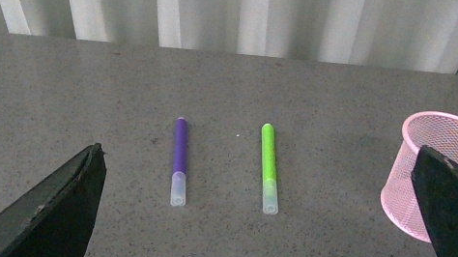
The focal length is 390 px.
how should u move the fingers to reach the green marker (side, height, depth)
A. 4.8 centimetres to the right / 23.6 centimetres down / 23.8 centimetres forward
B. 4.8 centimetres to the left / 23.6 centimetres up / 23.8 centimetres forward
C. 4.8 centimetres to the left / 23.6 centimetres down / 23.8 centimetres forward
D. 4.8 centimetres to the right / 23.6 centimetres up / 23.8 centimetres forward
A

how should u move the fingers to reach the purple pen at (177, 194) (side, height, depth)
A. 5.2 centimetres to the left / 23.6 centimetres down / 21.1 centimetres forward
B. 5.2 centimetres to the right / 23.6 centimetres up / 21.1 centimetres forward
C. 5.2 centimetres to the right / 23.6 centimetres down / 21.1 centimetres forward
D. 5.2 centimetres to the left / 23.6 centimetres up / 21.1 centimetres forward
A

